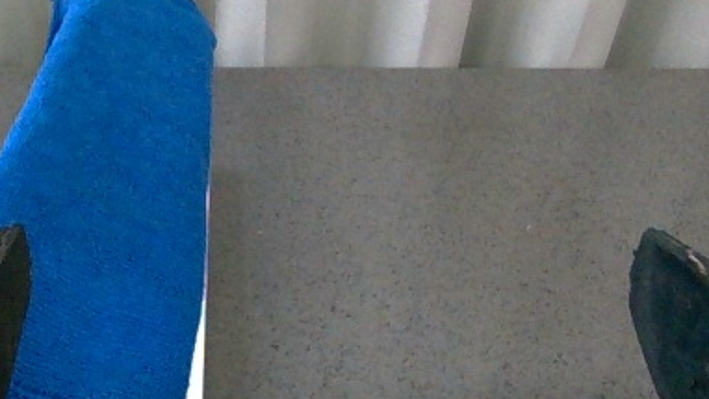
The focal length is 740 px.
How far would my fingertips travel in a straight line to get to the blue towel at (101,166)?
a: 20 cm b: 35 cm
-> a
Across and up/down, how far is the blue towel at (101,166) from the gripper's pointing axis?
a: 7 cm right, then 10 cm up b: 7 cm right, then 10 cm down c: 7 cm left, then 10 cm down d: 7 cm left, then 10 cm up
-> c
